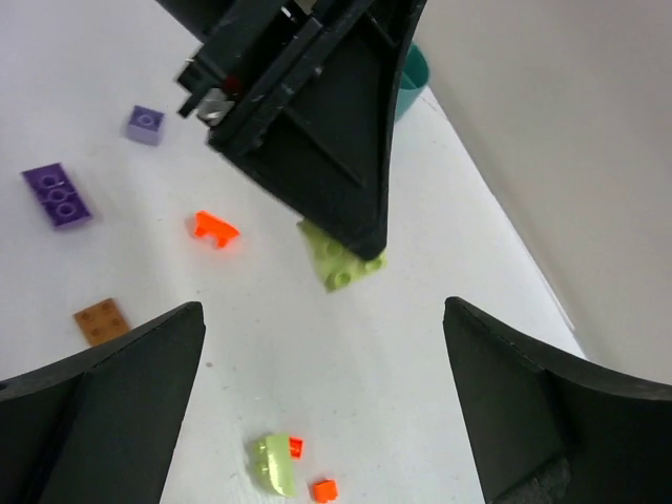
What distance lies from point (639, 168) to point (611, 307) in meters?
0.190

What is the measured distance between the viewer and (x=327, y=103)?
0.139 m

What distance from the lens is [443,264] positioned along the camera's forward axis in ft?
1.789

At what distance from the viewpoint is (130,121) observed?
42.6 cm

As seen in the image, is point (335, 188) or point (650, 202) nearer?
point (335, 188)

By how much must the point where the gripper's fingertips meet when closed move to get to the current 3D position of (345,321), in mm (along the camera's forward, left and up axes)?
(297, -14, -52)

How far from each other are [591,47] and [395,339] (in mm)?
459

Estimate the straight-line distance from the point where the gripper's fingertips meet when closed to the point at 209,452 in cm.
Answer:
25.7

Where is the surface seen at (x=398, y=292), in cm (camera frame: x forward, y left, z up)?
(49.3, -7.2, -4.4)

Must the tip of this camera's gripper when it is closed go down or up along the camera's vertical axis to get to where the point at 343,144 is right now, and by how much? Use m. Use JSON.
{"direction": "up", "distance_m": 0.059}

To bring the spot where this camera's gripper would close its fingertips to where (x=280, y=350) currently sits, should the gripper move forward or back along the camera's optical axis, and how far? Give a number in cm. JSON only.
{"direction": "forward", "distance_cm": 25.4}

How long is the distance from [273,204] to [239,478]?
0.916ft

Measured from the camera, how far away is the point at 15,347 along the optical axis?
0.317 metres

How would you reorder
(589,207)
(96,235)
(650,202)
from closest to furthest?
(96,235), (650,202), (589,207)

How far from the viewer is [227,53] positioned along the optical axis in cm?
11.5

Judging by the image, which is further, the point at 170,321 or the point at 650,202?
the point at 650,202

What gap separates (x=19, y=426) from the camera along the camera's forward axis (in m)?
0.063

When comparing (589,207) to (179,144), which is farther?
(589,207)

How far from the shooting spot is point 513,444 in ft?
0.297

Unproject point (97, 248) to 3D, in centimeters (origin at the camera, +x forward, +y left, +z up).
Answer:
(37.6, 22.0, 0.6)

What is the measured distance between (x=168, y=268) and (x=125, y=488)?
1.065 ft

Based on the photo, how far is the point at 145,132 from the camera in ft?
1.422

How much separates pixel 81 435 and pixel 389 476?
1.213 feet

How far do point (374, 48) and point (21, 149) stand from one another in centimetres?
40.3

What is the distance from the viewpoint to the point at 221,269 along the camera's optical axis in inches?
16.37

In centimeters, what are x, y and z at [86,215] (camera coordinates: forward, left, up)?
(36.8, 22.5, 3.5)

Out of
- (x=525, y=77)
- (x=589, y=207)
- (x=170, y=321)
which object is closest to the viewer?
(x=170, y=321)
